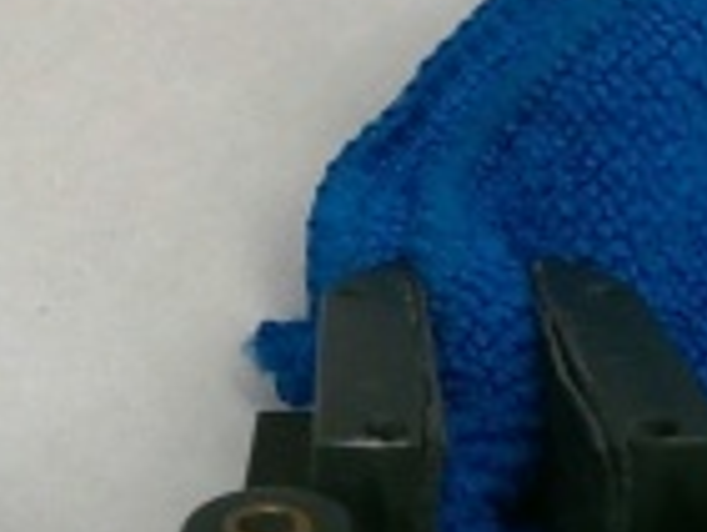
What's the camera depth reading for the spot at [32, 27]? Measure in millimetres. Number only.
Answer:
132
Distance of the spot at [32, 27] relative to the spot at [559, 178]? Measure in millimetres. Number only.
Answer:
67
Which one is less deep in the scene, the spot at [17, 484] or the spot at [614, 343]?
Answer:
spot at [614, 343]
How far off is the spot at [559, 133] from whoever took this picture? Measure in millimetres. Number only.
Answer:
110
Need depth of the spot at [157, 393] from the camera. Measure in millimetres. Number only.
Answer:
114
